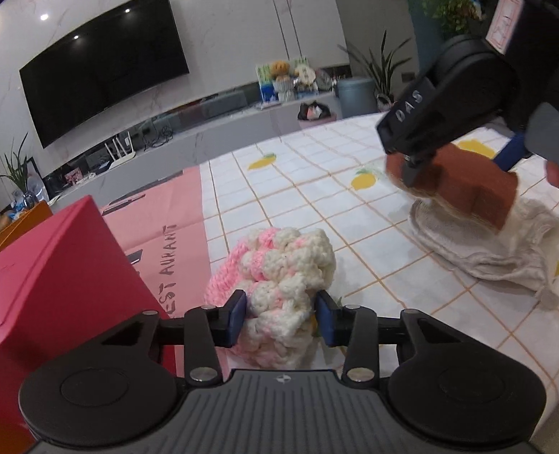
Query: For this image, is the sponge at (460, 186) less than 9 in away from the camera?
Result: yes
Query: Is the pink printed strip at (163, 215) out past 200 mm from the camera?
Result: yes
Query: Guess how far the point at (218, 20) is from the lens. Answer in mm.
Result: roughly 1378 mm
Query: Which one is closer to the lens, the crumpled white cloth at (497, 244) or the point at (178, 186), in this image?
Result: the crumpled white cloth at (497, 244)
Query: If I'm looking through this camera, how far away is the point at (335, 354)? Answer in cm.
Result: roughly 14.9 cm
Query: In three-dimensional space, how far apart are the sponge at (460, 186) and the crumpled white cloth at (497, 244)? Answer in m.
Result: roughly 0.056 m
